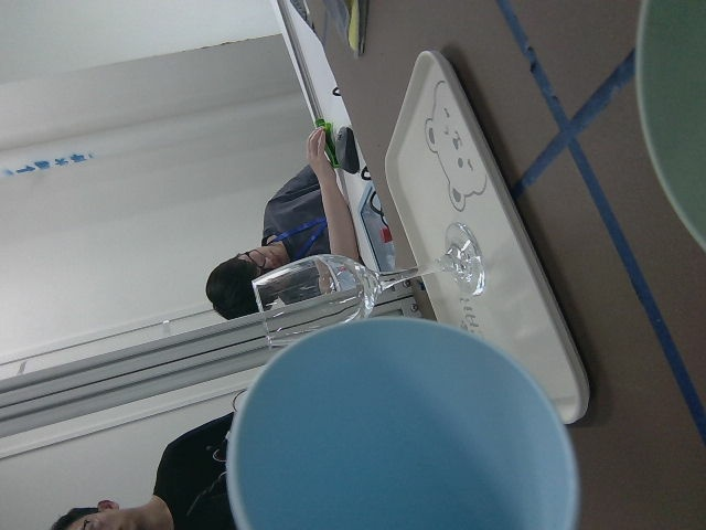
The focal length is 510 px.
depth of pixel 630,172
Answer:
about 10.4 inches
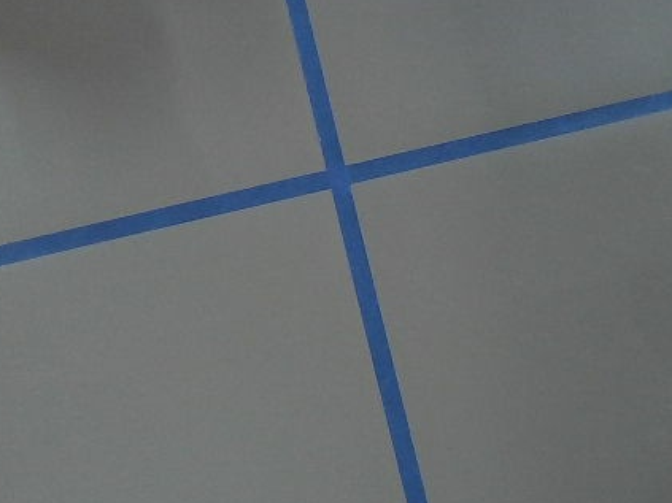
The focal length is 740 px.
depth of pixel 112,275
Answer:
about 14.7 inches
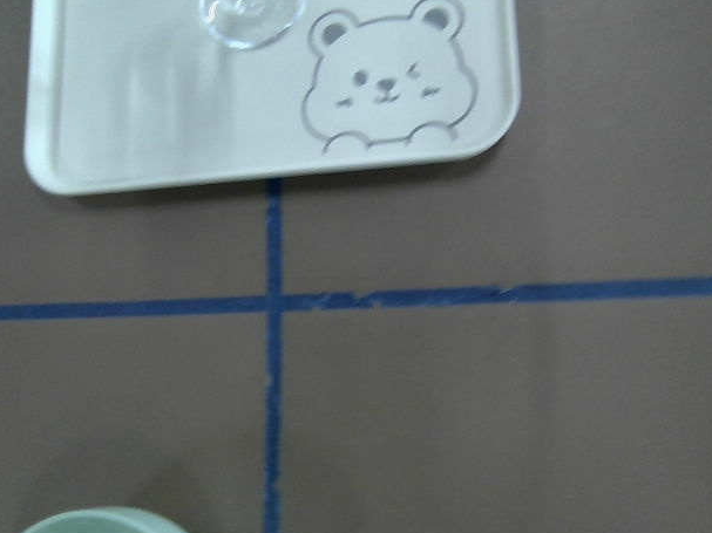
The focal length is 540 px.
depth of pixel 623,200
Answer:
about 11.8 inches
